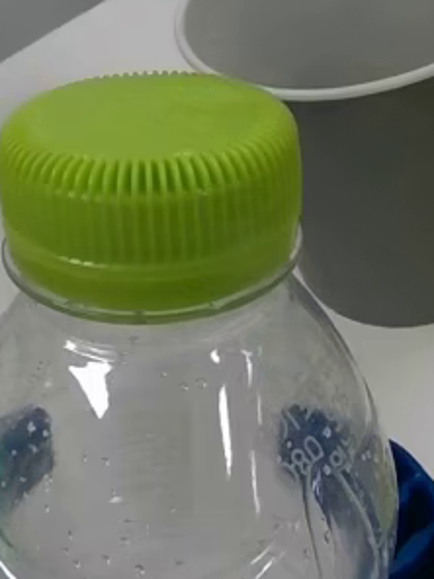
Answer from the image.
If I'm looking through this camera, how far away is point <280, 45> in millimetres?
Roughly 527 millimeters from the viewpoint.
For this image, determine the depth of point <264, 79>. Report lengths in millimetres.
It's about 532 millimeters away.
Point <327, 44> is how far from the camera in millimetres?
Close to 542 millimeters.
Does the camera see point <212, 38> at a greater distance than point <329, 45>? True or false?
False
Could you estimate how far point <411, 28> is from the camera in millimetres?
It's 530 millimeters away.
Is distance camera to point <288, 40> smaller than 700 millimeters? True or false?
True
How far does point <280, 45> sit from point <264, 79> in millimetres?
Straight line: 26 millimeters.
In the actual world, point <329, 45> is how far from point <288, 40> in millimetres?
About 35 millimeters apart.
